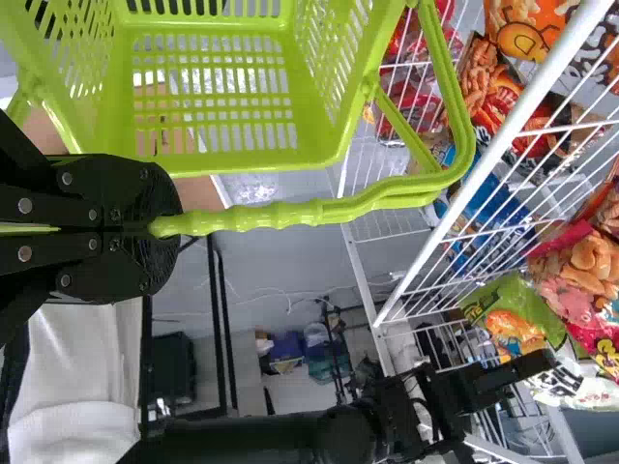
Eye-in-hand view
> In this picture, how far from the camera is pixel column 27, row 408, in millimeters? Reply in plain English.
The camera is separated from pixel column 27, row 408 by 1010 mm.
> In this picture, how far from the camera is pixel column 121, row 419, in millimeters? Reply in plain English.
The camera is separated from pixel column 121, row 419 by 1109 mm.
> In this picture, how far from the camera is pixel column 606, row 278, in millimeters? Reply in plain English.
The camera is separated from pixel column 606, row 278 by 376 mm.
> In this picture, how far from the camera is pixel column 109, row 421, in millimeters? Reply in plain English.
The camera is separated from pixel column 109, row 421 by 1074 mm.
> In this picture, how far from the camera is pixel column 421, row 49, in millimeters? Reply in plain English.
The camera is separated from pixel column 421, row 49 by 601 mm.
